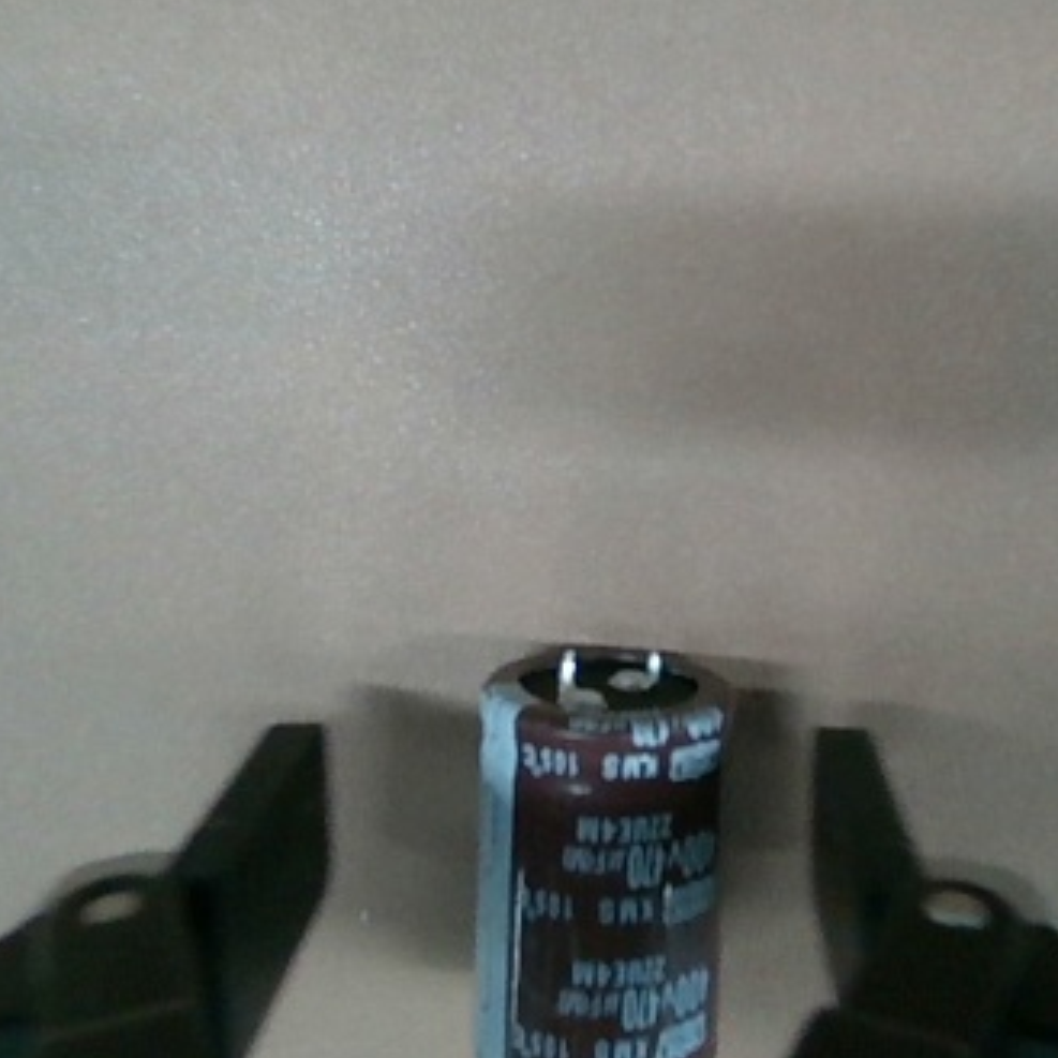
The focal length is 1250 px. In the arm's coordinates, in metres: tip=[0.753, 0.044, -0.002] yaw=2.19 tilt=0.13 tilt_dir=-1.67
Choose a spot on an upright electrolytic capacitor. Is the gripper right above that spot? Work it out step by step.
Upright electrolytic capacitor: at (606, 921)
Going straight down, the gripper lands at: (565, 825)
Error right in the picture: about 0.009 m
Error up in the picture: about 0.000 m
Picture right, in the arm's axes = (cos(yaw), sin(yaw)) = (cos(2.19), sin(2.19)) = (-0.580, 0.814)
Picture up, in the arm's axes = (-sin(yaw), cos(yaw)) = (-0.814, -0.580)
Move = error right * picture right + error up * picture up = 0.009 * (-0.580, 0.814) + 0.000 * (-0.814, -0.580) = (-0.005, 0.007) m
Target = tip + move = (0.753, 0.044) + (-0.005, 0.007) = (0.748, 0.051) m
Distance to move = sqrt((-0.005)^2 + 0.007^2) = 0.009 m
Lined up (within 0.02 m)? 0.009 < 0.02, so yes
